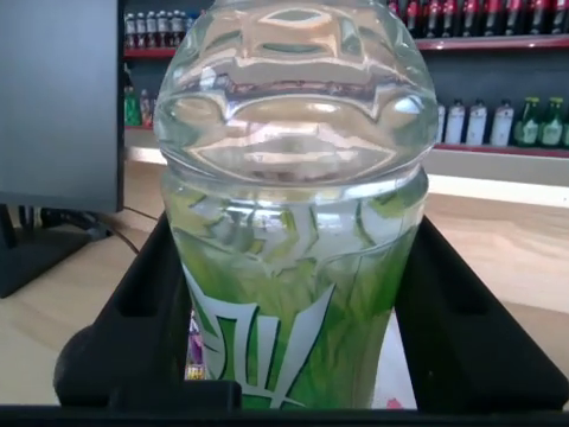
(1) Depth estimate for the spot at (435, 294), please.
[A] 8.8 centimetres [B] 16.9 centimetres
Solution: [A] 8.8 centimetres
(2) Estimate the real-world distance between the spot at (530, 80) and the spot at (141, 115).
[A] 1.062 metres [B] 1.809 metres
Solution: [B] 1.809 metres
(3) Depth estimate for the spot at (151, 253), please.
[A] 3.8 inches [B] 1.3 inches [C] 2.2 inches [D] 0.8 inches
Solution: [A] 3.8 inches
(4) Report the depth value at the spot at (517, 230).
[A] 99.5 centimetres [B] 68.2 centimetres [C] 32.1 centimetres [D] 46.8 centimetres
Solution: [D] 46.8 centimetres
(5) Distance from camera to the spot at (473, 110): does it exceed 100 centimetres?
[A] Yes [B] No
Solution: [A] Yes
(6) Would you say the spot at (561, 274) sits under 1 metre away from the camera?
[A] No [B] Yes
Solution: [B] Yes
